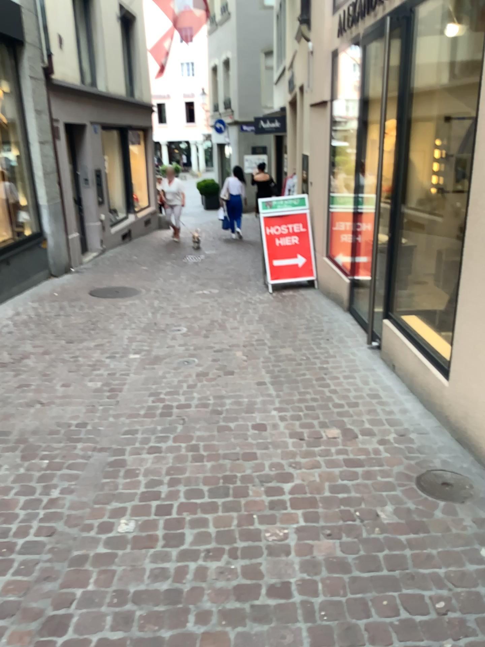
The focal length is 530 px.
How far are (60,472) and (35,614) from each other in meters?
0.96

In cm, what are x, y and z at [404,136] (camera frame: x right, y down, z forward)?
(122, -135, 400)

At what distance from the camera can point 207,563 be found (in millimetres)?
2119

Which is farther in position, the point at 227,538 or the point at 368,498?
the point at 368,498

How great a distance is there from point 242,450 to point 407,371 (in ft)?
4.60

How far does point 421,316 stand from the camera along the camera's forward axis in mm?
3752

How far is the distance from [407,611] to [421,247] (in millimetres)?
2695

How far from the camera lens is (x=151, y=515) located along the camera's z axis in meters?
2.44

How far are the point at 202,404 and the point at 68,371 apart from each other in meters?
1.30

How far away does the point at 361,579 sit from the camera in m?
2.00

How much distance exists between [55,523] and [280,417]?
1481 mm

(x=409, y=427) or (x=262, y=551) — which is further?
(x=409, y=427)

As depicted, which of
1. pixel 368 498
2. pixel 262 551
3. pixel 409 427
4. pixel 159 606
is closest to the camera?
pixel 159 606

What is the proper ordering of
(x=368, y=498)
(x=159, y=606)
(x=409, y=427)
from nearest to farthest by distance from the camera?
(x=159, y=606), (x=368, y=498), (x=409, y=427)

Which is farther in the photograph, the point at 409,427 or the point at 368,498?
the point at 409,427

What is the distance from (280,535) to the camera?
2256 millimetres

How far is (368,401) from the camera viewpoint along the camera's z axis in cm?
353

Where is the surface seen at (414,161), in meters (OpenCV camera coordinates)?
(1.28, -1.15, 3.96)

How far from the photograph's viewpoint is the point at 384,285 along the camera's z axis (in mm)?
4496

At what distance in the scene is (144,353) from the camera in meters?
4.62

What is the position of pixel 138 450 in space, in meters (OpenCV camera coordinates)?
(-0.58, 0.76, 3.04)

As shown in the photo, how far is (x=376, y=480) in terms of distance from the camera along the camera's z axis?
264 centimetres

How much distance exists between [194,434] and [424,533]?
143 cm
